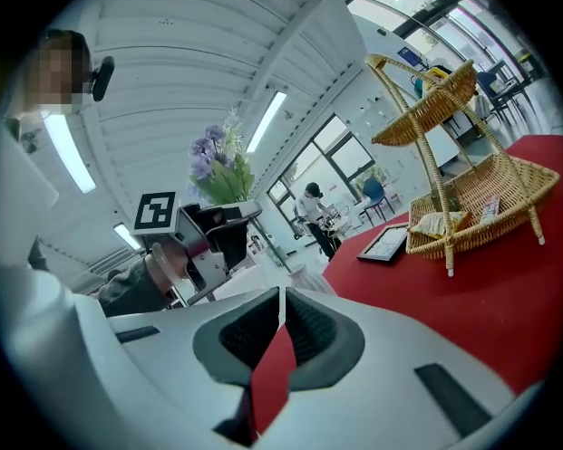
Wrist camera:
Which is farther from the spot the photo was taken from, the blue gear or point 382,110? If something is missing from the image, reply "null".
null
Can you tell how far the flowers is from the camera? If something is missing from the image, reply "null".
Maybe 0.19 m.
